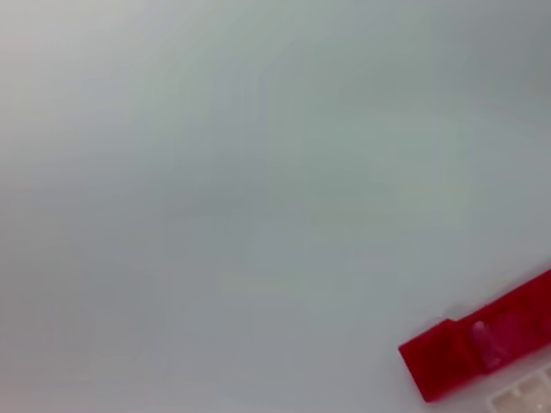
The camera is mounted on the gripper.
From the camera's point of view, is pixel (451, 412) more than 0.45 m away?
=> no
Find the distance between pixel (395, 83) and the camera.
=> 25.4 cm
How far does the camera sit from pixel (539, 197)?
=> 23.4 cm
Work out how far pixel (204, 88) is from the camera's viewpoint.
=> 26.4 cm
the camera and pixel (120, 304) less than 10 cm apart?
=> no
